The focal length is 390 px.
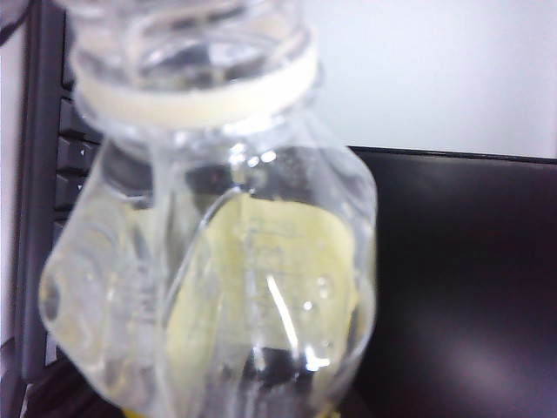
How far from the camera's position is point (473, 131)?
310 millimetres

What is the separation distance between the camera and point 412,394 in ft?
0.698

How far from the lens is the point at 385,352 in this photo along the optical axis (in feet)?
0.713

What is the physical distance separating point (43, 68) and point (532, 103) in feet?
1.070

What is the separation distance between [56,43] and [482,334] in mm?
260

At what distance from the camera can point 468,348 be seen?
20.7 cm

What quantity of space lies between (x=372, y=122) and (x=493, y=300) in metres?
0.169

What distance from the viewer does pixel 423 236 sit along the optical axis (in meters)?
0.216

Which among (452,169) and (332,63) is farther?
(332,63)

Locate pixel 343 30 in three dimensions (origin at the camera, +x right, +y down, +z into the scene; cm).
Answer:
(4.9, -14.7, 32.9)

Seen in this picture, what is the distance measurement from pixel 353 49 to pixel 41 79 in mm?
232

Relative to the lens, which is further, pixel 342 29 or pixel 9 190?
pixel 342 29

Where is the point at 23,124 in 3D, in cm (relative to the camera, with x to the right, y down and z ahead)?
(-13.1, -4.2, 20.0)

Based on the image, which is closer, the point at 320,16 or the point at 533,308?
the point at 533,308

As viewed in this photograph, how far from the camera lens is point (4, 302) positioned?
0.199 metres

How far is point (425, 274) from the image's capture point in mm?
214

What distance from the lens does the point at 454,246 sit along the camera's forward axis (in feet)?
0.696

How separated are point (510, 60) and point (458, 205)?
0.553 feet

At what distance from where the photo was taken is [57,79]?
196 millimetres

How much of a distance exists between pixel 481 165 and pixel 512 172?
15mm

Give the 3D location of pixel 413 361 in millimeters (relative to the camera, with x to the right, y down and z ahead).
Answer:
(70, 83, 213)
